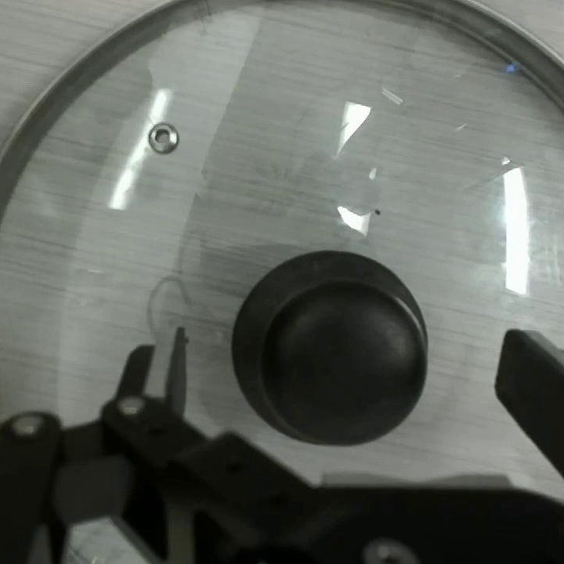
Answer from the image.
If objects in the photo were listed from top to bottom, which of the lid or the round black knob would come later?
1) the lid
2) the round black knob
2) the round black knob
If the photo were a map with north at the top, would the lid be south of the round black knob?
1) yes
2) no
2) no
